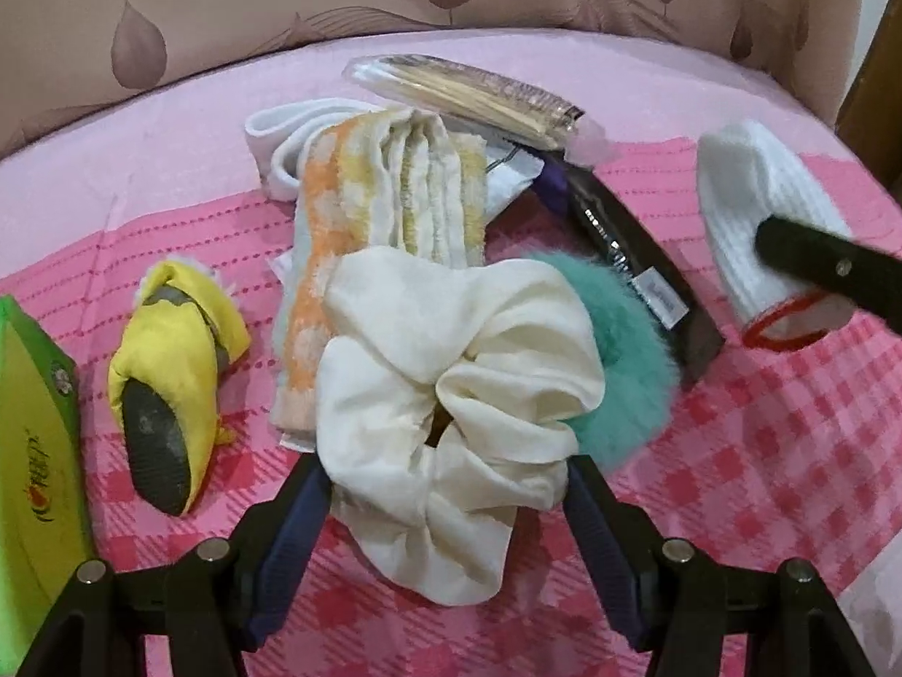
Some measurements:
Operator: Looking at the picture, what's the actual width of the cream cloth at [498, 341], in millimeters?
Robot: 64 mm
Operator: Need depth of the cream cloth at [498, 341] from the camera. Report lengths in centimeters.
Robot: 11.0 cm
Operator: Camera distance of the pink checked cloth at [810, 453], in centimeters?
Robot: 14.8 cm
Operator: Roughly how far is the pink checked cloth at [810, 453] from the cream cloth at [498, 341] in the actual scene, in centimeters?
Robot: 16.5 cm
